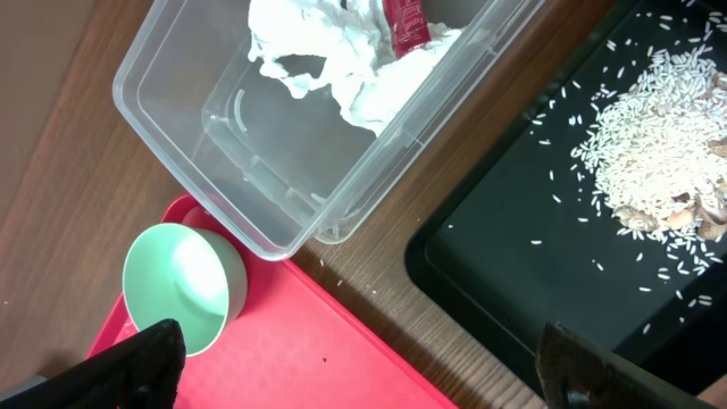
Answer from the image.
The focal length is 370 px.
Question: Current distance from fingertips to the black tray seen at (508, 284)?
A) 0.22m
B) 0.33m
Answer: A) 0.22m

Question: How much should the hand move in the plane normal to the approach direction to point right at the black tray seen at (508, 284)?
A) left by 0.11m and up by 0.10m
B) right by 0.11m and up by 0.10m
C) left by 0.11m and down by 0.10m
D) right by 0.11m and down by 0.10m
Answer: D) right by 0.11m and down by 0.10m

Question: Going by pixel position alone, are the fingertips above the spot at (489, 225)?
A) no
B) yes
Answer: A) no

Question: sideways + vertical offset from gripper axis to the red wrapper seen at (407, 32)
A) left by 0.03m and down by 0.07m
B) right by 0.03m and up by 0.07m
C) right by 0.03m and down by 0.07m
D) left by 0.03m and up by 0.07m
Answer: B) right by 0.03m and up by 0.07m

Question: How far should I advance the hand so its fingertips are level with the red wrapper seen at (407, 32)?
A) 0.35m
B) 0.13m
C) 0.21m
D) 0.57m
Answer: C) 0.21m

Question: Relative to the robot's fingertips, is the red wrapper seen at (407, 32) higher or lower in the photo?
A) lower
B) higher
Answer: B) higher

